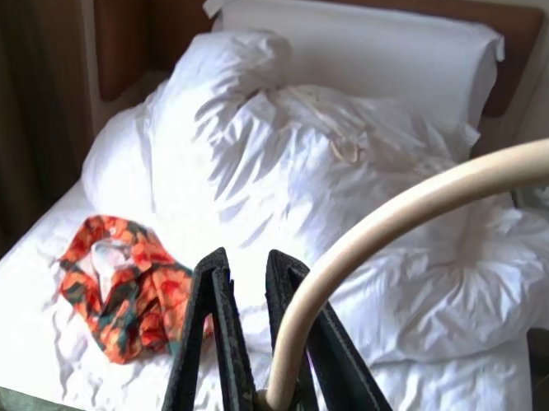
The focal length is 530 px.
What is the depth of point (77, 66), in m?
1.98
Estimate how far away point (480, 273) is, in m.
1.07
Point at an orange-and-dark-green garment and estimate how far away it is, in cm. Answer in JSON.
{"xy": [133, 319], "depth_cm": 103.8}
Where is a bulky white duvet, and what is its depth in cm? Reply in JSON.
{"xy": [246, 163], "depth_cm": 101.7}
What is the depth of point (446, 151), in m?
1.31
